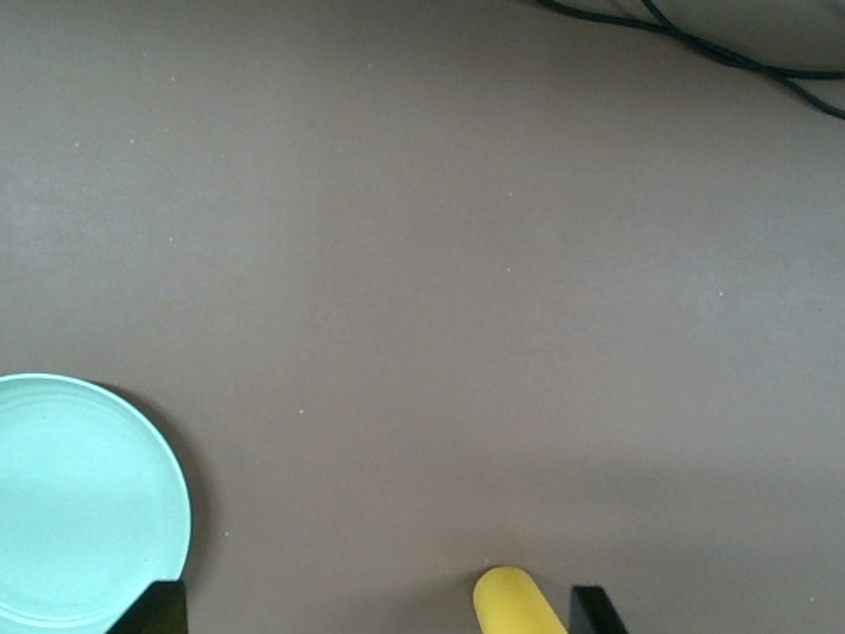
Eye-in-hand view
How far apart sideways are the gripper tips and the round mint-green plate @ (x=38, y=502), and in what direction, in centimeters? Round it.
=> 26 cm to the left
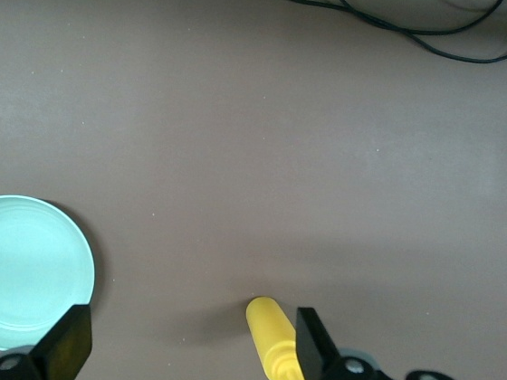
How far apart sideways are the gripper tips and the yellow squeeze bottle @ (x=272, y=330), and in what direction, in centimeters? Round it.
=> 7 cm to the right
